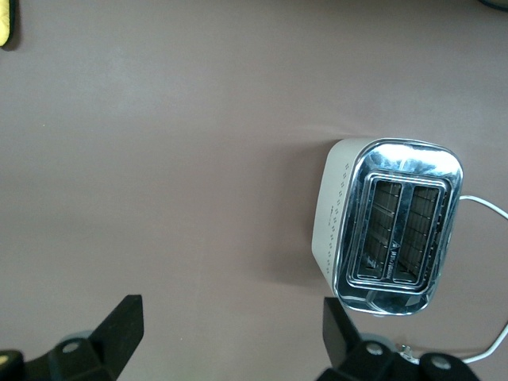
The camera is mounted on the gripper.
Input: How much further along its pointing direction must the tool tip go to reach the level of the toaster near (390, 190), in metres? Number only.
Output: 0.261
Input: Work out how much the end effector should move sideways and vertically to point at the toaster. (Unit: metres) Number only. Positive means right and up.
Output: [+0.199, +0.031]
